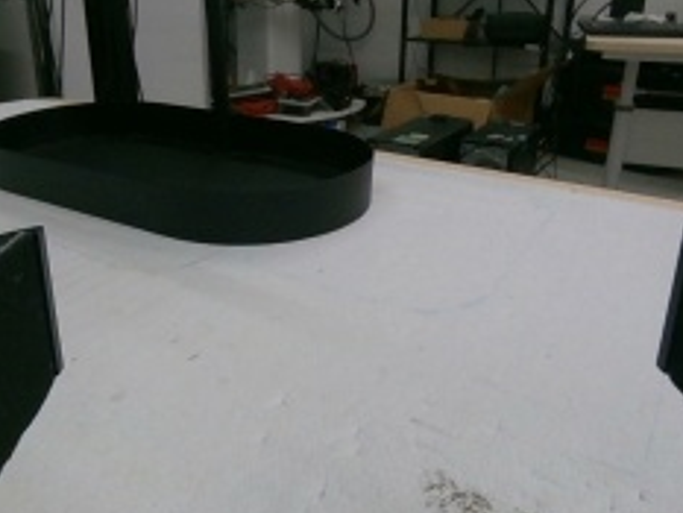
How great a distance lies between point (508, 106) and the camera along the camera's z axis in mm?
2536

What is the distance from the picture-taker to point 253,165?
0.458m

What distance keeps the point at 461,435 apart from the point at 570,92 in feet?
9.199

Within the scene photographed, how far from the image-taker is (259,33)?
2.632 m

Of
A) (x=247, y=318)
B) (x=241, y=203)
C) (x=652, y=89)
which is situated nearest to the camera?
(x=247, y=318)

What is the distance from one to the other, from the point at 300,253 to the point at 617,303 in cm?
14.5

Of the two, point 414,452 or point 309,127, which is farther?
point 309,127

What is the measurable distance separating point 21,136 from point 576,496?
462 millimetres

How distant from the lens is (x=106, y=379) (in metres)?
0.220

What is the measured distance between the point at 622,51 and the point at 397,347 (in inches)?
48.33

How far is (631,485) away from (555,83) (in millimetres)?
2807

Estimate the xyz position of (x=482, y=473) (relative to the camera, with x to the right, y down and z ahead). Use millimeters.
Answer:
(39, 61, 187)

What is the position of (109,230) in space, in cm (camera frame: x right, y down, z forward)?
(-12.9, -1.5, 34.4)

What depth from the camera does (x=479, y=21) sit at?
111.25 inches

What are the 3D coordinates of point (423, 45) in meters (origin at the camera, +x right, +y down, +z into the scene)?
(0.405, -1.056, 3.178)

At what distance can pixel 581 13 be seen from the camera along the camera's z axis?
2.999 meters

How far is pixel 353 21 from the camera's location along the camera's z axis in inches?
127.24

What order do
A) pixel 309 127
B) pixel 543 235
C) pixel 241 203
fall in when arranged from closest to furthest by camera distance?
1. pixel 241 203
2. pixel 543 235
3. pixel 309 127

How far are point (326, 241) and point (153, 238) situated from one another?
0.092 meters

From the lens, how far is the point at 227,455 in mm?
189

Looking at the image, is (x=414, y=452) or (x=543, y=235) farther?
(x=543, y=235)

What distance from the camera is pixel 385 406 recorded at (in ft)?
0.699

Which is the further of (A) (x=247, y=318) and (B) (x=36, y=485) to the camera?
(A) (x=247, y=318)
